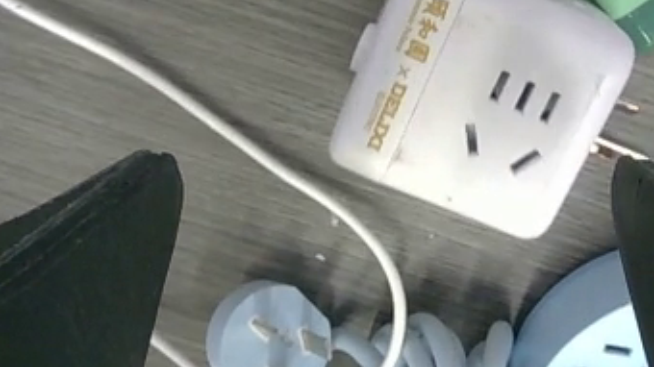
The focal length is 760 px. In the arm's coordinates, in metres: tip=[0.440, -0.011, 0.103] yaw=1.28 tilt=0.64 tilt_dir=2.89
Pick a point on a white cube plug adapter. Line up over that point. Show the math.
White cube plug adapter: at (493, 72)
Spot straight below the gripper: (398, 127)
Gap right in the picture ~ 0.021 m
Gap up in the picture ~ 0.014 m
Picture right, in the arm's axes = (cos(yaw), sin(yaw)) = (cos(1.28), sin(1.28)) = (0.287, 0.958)
Picture up, in the arm's axes = (-sin(yaw), cos(yaw)) = (-0.958, 0.287)
Move = gap right * picture right + gap up * picture up = 0.021 * (0.287, 0.958) + 0.014 * (-0.958, 0.287) = (-0.007, 0.024) m
Target = tip + move = (0.440, -0.011) + (-0.007, 0.024) = (0.433, 0.013) m
Distance to move = sqrt((-0.007)**2 + 0.024**2) = 0.025 m
Lined up before the move (within 0.02 m)? 0.025 >= 0.02, so no
